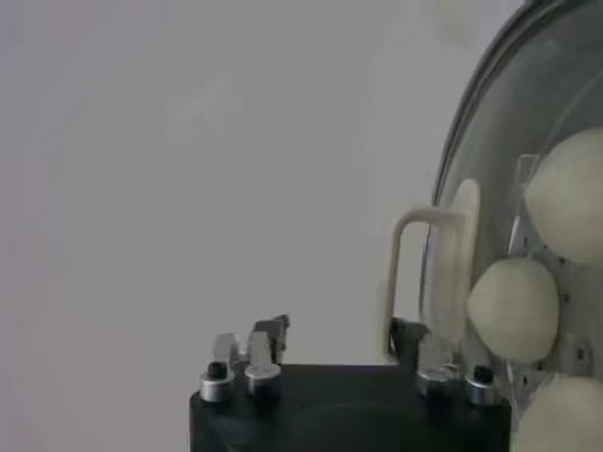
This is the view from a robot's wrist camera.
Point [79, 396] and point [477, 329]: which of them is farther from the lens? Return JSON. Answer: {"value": "point [79, 396]"}
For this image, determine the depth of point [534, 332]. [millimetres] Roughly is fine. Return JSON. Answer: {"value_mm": 270}
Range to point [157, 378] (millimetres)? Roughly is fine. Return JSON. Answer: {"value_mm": 577}
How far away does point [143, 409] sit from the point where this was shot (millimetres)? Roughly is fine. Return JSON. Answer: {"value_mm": 577}
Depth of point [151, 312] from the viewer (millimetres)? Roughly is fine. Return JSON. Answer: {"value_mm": 582}
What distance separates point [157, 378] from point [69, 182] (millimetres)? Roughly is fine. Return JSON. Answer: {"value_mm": 303}
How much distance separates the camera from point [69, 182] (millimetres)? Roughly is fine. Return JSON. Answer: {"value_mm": 585}
